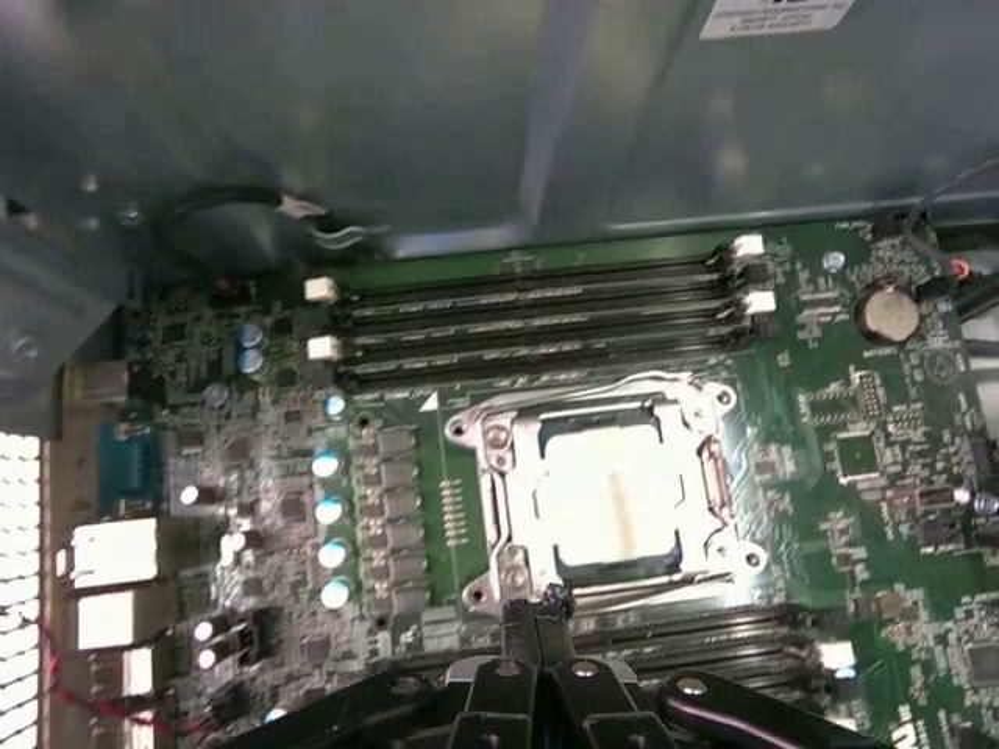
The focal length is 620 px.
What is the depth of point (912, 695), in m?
0.20
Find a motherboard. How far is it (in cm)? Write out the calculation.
Pixel: (715, 436)
Opposite edges: (102, 484), (988, 484)
Span in the image = 988 - 102 = 886 px
Real span ≈ 30.3 cm
Depth = focal length × real span / span in the image = 620 × 30.3 / 886 = 21.2 cm
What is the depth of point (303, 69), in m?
0.13
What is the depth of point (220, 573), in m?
0.20
